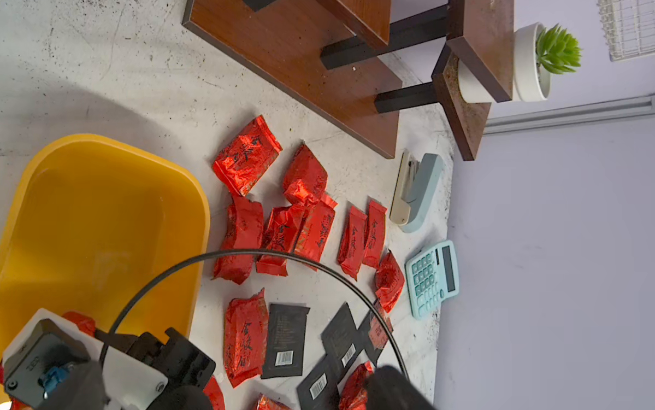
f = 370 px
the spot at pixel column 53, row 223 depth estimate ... 0.275 metres
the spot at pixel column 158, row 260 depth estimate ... 0.352 metres
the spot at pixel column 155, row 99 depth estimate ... 0.353 metres
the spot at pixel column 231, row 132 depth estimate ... 0.438 metres
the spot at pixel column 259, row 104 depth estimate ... 0.476 metres
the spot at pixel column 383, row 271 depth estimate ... 0.710 metres
